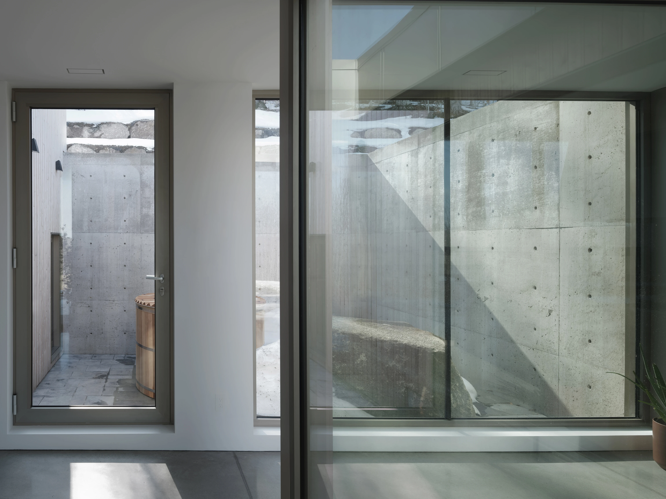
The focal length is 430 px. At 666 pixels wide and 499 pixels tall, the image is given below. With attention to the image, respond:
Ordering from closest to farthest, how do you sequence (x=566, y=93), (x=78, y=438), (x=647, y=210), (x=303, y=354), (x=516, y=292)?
(x=647, y=210), (x=566, y=93), (x=516, y=292), (x=303, y=354), (x=78, y=438)

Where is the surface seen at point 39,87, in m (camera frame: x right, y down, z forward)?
(-2.07, -1.14, 3.04)

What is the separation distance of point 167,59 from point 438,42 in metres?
2.56

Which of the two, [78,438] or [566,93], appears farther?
[78,438]

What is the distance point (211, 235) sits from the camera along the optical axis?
2.96m

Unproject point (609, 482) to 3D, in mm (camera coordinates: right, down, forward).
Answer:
(167, 141, 261)

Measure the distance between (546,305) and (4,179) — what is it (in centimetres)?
360

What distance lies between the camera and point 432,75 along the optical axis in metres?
0.52

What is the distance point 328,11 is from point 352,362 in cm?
84

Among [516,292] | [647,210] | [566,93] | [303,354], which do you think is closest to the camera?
[647,210]

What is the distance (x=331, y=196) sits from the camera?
1.04m

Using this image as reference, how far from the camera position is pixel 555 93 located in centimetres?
31

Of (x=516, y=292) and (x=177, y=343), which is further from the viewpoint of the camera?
(x=177, y=343)

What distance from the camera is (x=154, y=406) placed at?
310 cm

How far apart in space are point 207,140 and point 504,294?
2883mm

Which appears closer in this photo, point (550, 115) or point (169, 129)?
point (550, 115)

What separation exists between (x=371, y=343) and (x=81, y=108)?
320cm

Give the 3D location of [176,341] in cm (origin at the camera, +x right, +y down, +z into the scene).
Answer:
(-107, 63, 295)

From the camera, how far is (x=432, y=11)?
502 mm

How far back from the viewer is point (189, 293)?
2955 millimetres

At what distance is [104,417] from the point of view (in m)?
3.07

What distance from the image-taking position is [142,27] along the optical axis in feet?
7.32

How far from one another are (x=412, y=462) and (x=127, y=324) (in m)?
3.07
